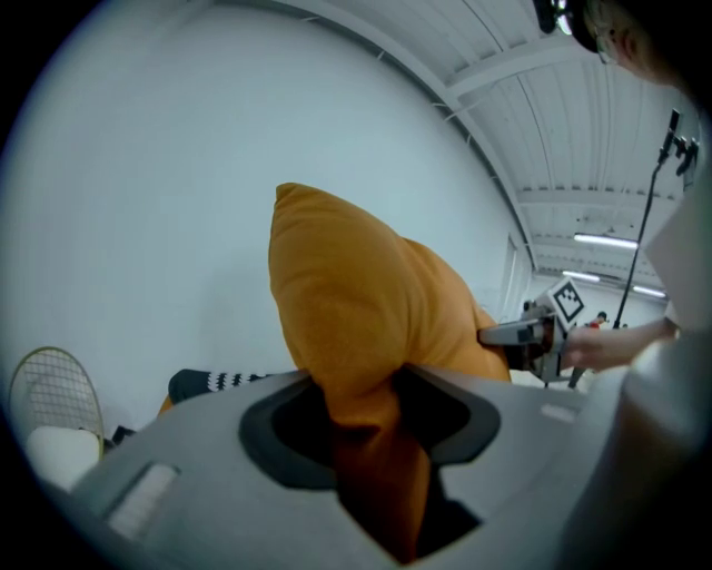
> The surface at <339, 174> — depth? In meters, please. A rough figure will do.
0.85 m.
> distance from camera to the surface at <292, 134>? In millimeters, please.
666 mm.
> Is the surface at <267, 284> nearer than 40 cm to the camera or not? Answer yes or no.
No.
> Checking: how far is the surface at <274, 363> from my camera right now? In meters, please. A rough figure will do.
0.85 m.
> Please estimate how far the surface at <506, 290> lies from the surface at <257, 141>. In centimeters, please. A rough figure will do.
451 cm.
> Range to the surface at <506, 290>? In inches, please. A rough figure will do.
121 in.
